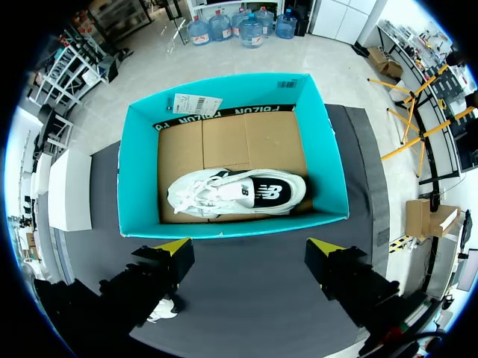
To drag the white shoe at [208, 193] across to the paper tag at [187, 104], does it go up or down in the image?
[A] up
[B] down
A
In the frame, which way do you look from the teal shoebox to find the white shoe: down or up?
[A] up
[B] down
B
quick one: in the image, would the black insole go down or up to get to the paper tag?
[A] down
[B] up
B
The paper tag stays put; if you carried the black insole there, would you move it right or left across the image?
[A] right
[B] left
B
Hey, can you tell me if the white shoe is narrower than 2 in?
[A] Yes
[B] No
B
